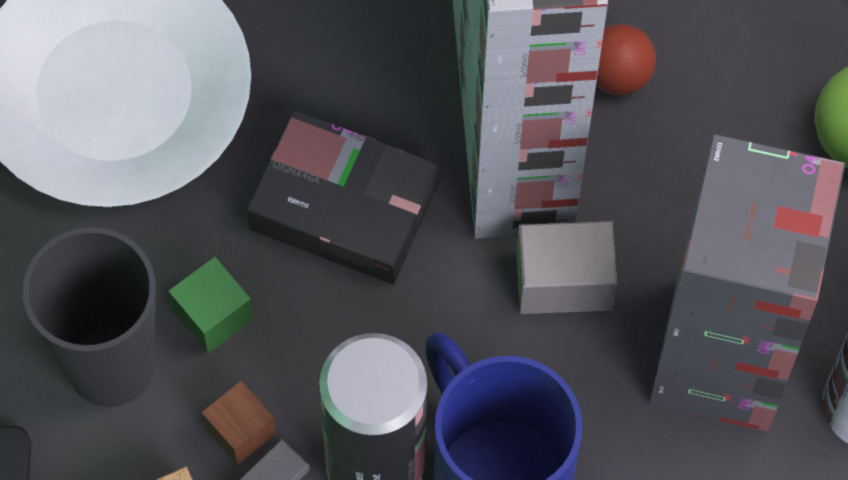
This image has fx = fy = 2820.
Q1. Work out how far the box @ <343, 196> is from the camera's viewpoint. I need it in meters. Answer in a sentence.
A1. The image puts the box @ <343, 196> at a depth of 1.54 m.

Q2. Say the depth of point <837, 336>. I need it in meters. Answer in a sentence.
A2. By my estimate, point <837, 336> is 1.54 m from the camera.

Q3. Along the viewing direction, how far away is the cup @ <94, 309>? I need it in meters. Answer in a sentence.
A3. From the viewpoint of this photo, the cup @ <94, 309> is 1.51 m away.

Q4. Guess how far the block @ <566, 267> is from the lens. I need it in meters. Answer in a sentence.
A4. The depth of the block @ <566, 267> is 1.51 m.

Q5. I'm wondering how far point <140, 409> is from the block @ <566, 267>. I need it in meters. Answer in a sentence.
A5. The block @ <566, 267> and point <140, 409> are 0.24 m apart.

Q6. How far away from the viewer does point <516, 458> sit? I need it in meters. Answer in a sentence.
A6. The range from the camera to point <516, 458> is 1.51 m.

